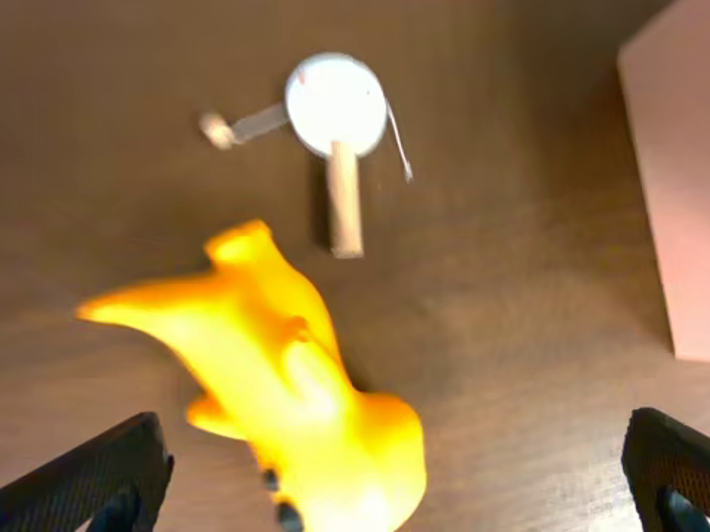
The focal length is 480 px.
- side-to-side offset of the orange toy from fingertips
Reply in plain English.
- My estimate is 0.061 metres to the left.
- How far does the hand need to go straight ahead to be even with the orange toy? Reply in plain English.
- Around 0.086 metres forward.
